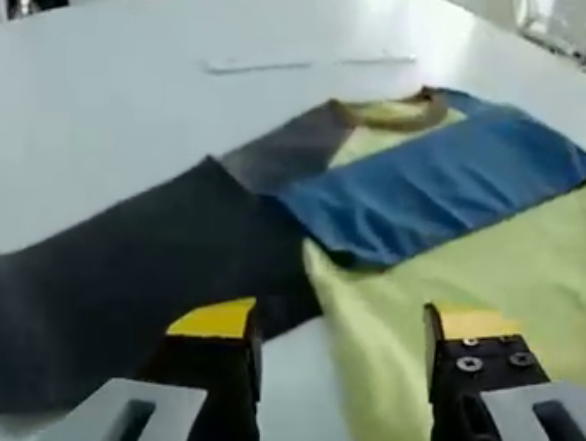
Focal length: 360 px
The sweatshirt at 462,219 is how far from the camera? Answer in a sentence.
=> The sweatshirt at 462,219 has a depth from the camera of 0.227 meters.
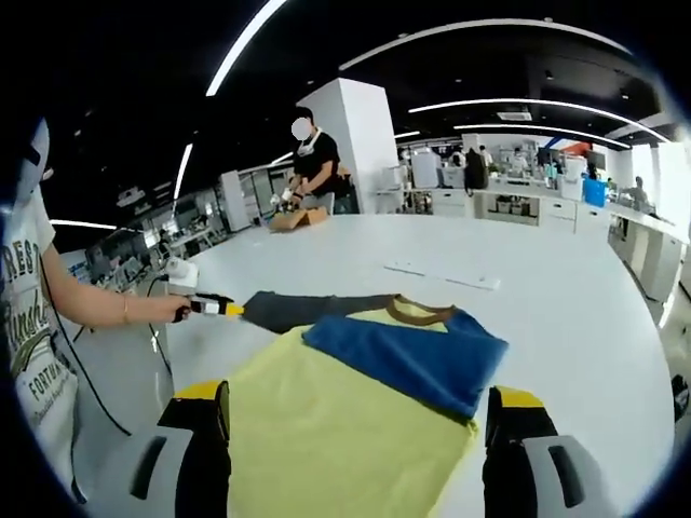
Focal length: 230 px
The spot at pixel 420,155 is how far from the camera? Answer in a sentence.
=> The spot at pixel 420,155 has a depth from the camera of 2.121 meters.
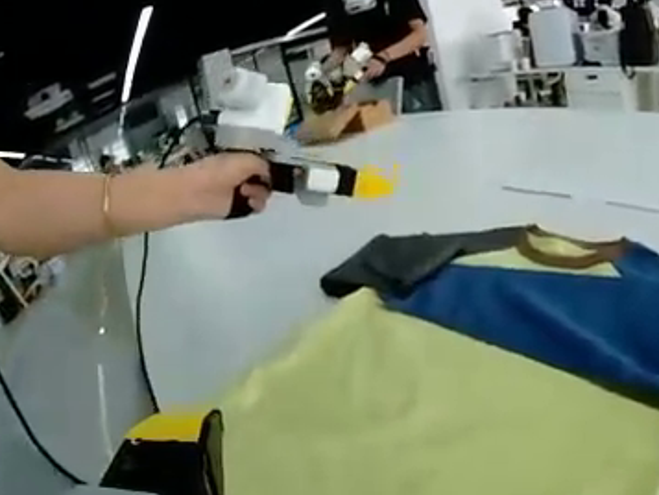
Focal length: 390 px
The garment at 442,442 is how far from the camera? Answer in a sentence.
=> The garment at 442,442 has a depth from the camera of 0.236 meters.
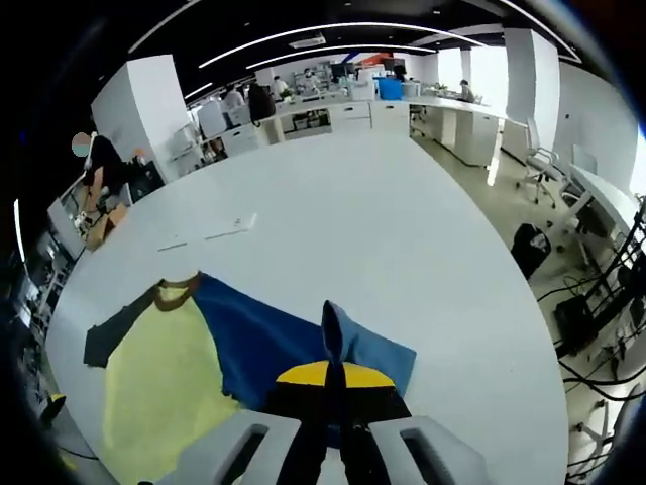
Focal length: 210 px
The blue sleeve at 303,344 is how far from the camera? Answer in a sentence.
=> The blue sleeve at 303,344 has a depth from the camera of 0.213 meters.
